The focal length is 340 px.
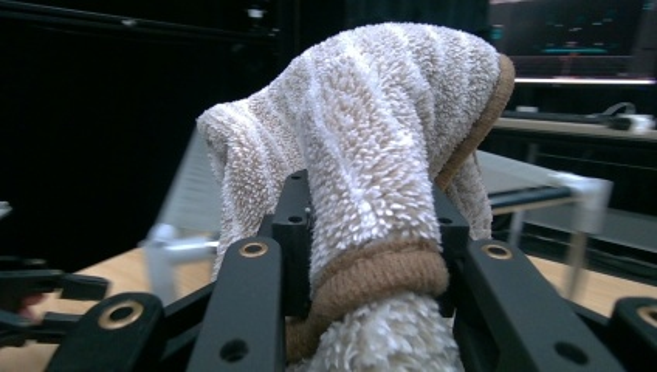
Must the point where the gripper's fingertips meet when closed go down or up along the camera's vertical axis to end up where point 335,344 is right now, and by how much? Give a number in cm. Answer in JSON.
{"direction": "down", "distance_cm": 2.4}

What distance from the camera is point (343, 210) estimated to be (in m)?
0.08

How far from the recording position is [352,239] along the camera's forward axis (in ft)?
0.23

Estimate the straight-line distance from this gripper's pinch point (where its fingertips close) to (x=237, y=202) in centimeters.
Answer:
3.9

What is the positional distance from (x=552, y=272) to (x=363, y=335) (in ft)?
1.76

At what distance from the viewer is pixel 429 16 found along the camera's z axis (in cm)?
189.2

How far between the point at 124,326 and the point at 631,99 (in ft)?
5.82

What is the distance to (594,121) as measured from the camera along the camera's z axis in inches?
45.76

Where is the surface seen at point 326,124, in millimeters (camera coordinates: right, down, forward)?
(0, -17, 92)

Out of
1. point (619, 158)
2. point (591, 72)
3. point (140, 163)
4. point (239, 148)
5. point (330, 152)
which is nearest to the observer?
point (330, 152)

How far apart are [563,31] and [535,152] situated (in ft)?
1.67

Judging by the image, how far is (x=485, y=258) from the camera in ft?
0.23

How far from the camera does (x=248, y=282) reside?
0.206 feet

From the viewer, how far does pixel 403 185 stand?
0.247ft

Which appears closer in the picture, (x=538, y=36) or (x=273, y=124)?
(x=273, y=124)

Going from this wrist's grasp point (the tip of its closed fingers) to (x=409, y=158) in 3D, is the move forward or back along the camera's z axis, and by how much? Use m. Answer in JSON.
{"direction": "back", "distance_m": 0.032}

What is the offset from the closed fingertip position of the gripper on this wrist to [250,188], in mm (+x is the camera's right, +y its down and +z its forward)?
(-35, -6, 1)

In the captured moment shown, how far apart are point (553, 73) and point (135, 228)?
170.0 centimetres

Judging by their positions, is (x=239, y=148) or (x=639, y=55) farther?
(x=639, y=55)

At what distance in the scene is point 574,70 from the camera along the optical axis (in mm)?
1319

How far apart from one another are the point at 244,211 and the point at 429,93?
7.0 centimetres

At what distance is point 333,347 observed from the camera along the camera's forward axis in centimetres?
6.4

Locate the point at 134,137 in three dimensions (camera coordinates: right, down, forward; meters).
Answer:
(-0.646, -0.163, 1.117)

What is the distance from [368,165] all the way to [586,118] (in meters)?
1.47

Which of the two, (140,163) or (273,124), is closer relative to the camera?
(273,124)

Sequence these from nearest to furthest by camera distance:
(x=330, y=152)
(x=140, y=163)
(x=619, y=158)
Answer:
(x=330, y=152)
(x=140, y=163)
(x=619, y=158)

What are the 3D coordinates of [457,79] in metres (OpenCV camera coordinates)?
(0.043, -0.035, 0.111)
